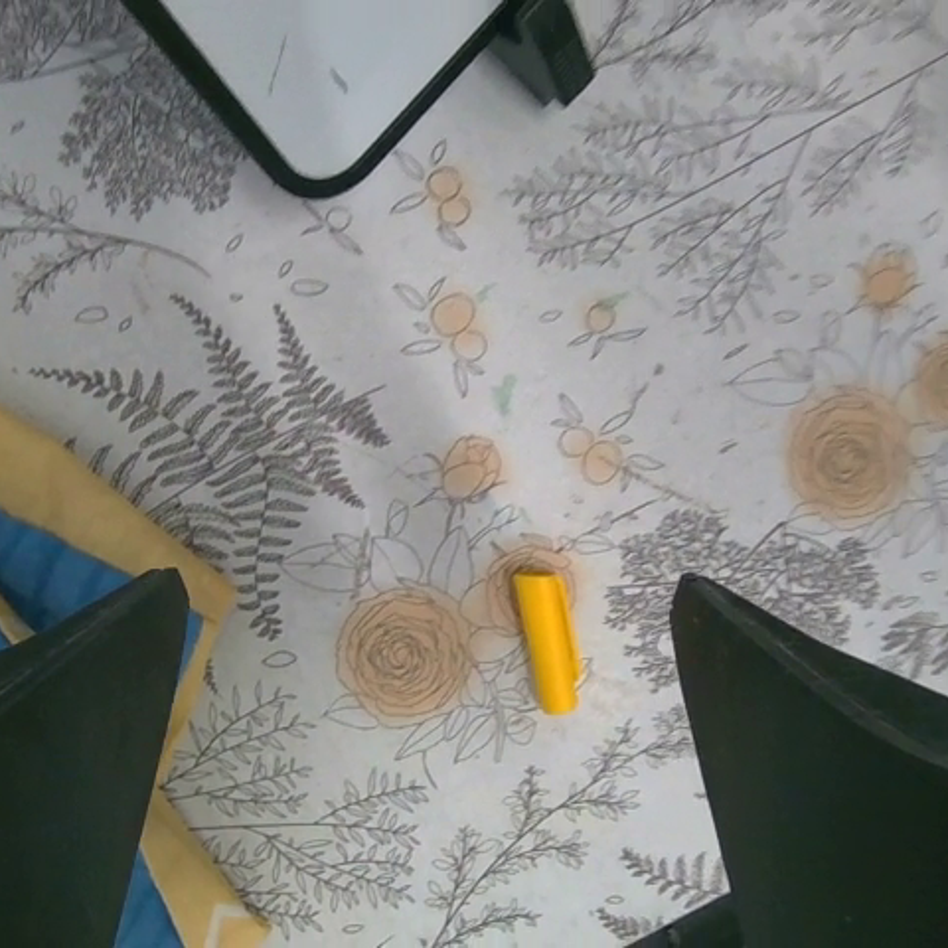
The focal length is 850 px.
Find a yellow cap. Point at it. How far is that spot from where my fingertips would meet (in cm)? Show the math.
Where the fingertips would meet: at (432, 590), depth: about 14.9 cm
Yellow cap: at (548, 636), depth: about 24.1 cm
Ahead = object depth - fingertip depth = 24.1 - 14.9 = 9.2 cm
Right of the fingertips: about 3.1 cm
Down from the fingertips: about 2.5 cm
Straight-line distance = sqrt(ahead^2 + right^2 + down^2) = sqrt(9.2^2 + 3.1^2 + 2.5^2) = 10.0 cm
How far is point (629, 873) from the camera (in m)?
0.259
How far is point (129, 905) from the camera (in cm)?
21.8
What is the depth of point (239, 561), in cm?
24.1
